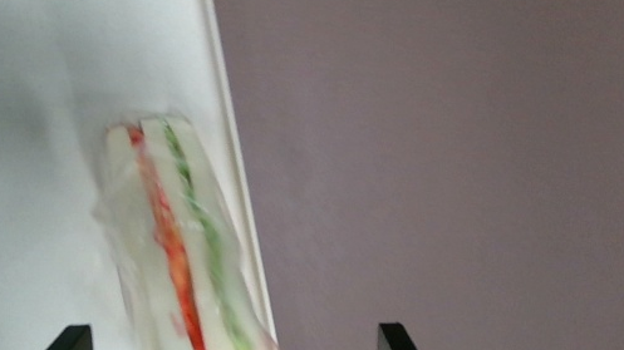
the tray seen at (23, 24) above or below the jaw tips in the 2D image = above
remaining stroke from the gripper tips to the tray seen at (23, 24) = 4.9 inches
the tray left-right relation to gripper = left
